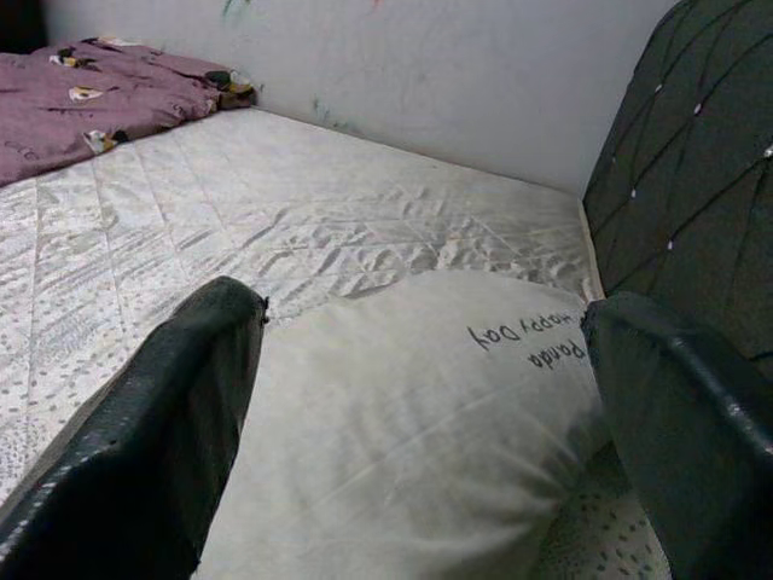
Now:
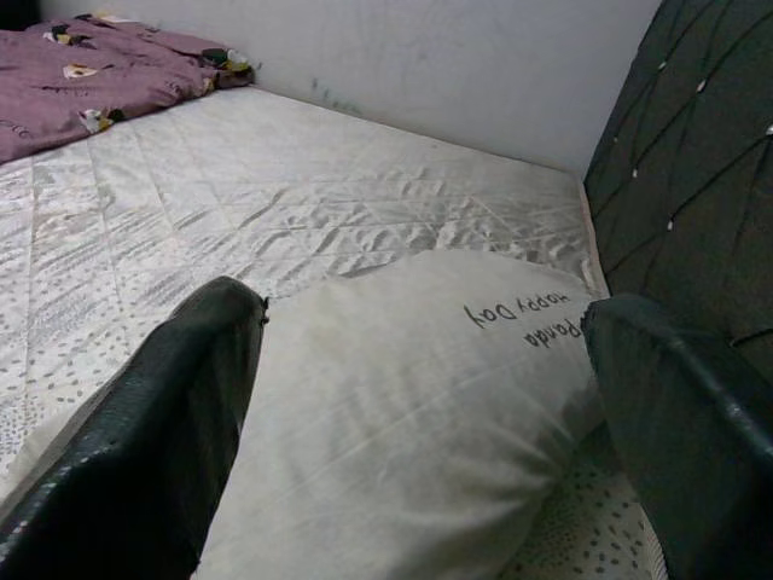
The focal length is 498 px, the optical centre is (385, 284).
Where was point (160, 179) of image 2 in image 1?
[163, 199]
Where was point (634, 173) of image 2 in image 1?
[633, 193]
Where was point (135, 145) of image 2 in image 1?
[139, 166]
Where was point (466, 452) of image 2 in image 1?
[473, 476]
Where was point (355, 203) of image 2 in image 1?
[356, 223]
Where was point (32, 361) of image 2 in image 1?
[33, 383]
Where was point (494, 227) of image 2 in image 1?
[495, 247]
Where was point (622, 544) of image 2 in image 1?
[630, 569]
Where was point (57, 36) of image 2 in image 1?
[63, 59]
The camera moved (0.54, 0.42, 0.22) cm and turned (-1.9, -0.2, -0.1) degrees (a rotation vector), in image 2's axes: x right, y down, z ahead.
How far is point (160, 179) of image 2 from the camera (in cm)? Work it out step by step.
Same point in image 1: (163, 199)
Lens distortion: small
With the camera's turn undone = (163, 199) rotated by (1.9, 0.2, 0.1) degrees = (164, 182)
Parallax in x = 164 - 160 = 4 px, too small to triangulate
Depth ≈ 92.6 cm
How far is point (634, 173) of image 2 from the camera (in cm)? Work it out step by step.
Same point in image 1: (633, 193)
Lens distortion: small
With the camera's turn undone = (633, 193) rotated by (1.9, 0.2, 0.1) degrees = (637, 176)
Parallax in x = 637 - 634 = 3 px, too small to triangulate
Depth ≈ 92.4 cm
